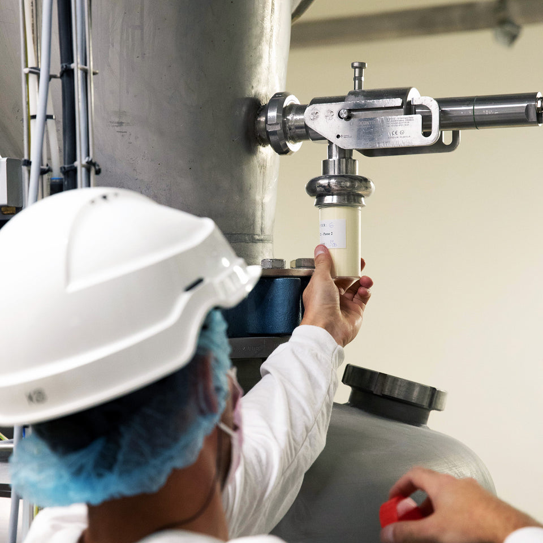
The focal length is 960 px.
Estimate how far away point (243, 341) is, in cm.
139.3
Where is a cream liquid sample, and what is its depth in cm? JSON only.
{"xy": [342, 238], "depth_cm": 139.3}
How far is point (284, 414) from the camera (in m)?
1.23
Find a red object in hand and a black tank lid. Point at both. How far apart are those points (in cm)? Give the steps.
Red object in hand: at (392, 512), depth ≈ 115.2 cm
Black tank lid: at (392, 396), depth ≈ 149.5 cm
Gap across the image ≈ 10.5 cm
Depth gap = 149.5 - 115.2 = 34.3 cm
Total distance = √(gap across the image² + depth gap²) = √(10.5² + 34.3²) = 35.9 cm
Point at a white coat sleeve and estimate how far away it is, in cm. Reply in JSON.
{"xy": [282, 429], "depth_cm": 121.7}
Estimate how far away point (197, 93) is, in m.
1.40
